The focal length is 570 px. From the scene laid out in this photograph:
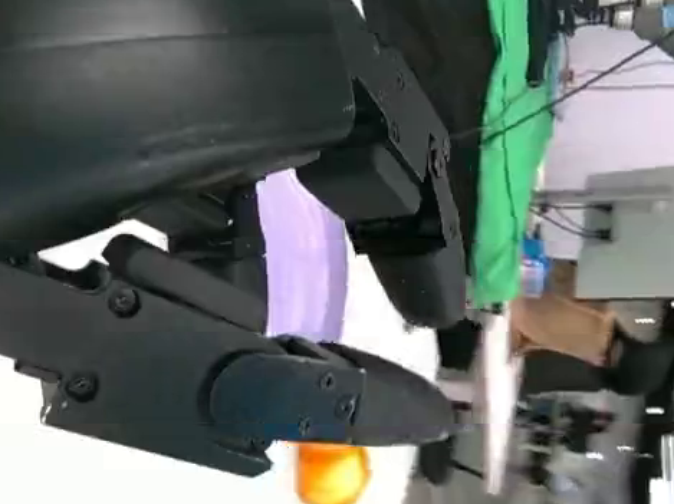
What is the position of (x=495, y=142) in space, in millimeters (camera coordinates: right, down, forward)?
(238, -165, 855)

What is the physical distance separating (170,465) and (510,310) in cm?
114.4

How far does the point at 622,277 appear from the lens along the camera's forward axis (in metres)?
1.265

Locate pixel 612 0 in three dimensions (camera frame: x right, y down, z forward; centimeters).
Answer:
(52.9, -48.4, 108.4)

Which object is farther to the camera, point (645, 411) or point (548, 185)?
point (645, 411)

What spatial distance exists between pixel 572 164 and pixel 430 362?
5.053 feet

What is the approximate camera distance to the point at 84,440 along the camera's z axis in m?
0.263

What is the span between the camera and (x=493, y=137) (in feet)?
2.783

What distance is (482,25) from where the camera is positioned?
30.62 inches

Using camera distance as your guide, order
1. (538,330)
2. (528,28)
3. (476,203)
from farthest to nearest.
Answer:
(538,330)
(528,28)
(476,203)

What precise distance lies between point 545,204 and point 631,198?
212 millimetres

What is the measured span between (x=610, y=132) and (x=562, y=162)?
0.197 m

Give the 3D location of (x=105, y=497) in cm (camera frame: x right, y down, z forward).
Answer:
(-11.4, 12.1, 27.5)

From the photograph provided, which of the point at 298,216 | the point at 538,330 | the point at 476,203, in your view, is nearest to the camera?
the point at 298,216

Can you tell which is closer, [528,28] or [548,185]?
[528,28]

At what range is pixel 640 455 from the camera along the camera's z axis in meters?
4.683

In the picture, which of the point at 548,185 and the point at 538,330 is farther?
the point at 548,185

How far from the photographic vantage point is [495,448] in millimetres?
1328

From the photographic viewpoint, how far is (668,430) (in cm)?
459.9

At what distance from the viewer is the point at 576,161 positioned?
212.6 cm

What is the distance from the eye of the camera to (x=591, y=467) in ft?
15.930

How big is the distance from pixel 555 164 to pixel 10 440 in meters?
2.205

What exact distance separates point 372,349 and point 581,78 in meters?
1.684
